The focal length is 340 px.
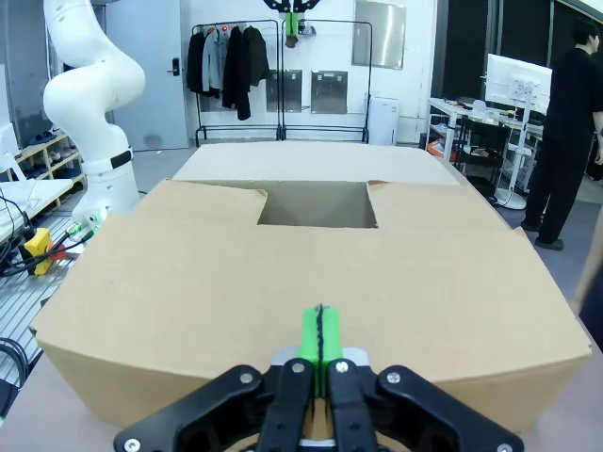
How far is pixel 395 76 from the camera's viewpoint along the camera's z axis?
3550 mm

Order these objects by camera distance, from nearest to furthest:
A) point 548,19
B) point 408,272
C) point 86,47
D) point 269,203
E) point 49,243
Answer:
point 408,272
point 269,203
point 86,47
point 49,243
point 548,19

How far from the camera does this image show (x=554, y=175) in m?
1.794

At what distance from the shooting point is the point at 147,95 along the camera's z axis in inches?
133.38

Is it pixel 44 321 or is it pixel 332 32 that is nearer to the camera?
pixel 44 321

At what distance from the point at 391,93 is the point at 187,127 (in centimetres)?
243.5

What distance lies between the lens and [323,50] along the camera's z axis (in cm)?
339.7

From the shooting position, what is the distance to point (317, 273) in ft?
0.680

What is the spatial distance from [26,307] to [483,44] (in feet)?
15.574

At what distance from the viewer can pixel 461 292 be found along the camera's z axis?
191mm

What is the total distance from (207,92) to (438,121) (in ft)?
8.203

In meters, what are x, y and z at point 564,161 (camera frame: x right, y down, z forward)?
(1.651, -0.468, 1.637)

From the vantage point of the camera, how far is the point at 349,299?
0.189 metres

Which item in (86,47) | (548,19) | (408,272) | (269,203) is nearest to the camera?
(408,272)

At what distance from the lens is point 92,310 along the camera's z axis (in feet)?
0.571

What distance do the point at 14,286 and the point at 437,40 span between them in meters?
4.354

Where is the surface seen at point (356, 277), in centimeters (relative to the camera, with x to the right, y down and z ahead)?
(3.2, 2.6, 20.4)

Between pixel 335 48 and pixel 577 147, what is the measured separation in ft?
9.047

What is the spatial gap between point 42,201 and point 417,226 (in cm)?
97.4

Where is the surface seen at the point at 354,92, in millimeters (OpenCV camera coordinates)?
(597, -1676, 3681)

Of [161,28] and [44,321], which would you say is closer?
[44,321]

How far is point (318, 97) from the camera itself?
3.738m

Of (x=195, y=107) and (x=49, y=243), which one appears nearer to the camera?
(x=49, y=243)
